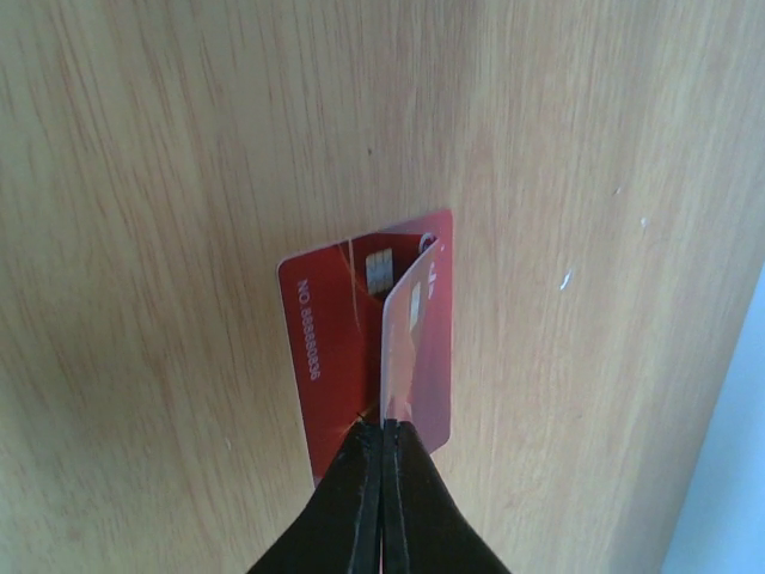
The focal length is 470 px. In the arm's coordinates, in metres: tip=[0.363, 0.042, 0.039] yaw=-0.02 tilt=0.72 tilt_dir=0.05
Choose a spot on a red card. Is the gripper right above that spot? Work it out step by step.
Red card: at (367, 298)
Where the gripper would land: (306, 384)
Offset right in the image ≈ 0.020 m
Offset up in the image ≈ 0.018 m
Image right, in the arm's axes = (cos(yaw), sin(yaw)) = (cos(-0.02), sin(-0.02)) = (1.000, -0.020)
Image up, in the arm's axes = (-sin(yaw), cos(yaw)) = (0.020, 1.000)
Move = offset right · image right + offset up · image up = 0.020 · (1.000, -0.020) + 0.018 · (0.020, 1.000) = (0.020, 0.018) m
Goal = tip + move = (0.363, 0.042) + (0.020, 0.018) = (0.383, 0.060) m
Length of the move = √(0.020² + 0.018²) = 0.027 m
Lined up (within 0.02 m)? 0.027 ≥ 0.02, so no
